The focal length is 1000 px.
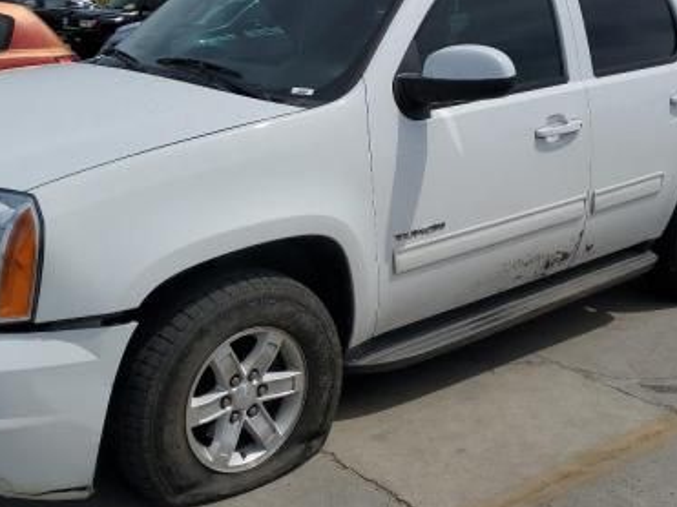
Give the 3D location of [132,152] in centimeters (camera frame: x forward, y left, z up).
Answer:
(288, 60, 30)

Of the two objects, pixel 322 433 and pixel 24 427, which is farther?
pixel 322 433

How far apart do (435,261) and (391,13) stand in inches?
35.8

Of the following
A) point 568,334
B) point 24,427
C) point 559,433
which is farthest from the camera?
point 568,334

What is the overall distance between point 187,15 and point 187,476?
6.63 feet

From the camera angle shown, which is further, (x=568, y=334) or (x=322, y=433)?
(x=568, y=334)

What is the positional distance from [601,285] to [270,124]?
2.00 metres

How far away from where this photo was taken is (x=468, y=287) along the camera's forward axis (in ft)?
12.7

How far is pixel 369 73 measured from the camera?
3384 mm

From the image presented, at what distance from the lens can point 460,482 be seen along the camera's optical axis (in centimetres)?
347

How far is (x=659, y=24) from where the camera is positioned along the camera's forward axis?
462cm

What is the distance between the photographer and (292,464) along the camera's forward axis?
3434mm

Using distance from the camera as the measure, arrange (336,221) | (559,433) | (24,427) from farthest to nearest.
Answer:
1. (559,433)
2. (336,221)
3. (24,427)

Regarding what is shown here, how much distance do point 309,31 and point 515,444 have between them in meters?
1.70

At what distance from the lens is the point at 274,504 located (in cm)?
328

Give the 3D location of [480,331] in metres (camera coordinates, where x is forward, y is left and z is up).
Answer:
(3.91, -0.55, -0.30)

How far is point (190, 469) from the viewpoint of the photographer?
312 cm

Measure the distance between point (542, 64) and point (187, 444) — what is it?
2080 millimetres

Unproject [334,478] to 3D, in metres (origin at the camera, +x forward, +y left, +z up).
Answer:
(3.45, 0.01, -0.77)

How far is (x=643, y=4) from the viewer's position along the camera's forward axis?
454 centimetres

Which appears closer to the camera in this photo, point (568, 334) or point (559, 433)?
point (559, 433)

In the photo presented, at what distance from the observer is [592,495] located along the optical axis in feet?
11.2

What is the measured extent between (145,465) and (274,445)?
0.50 m
